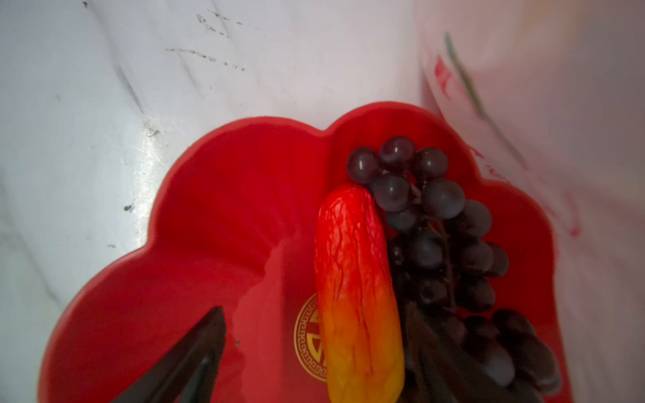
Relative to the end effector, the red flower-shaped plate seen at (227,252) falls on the left.
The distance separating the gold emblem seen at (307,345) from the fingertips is 3 inches.
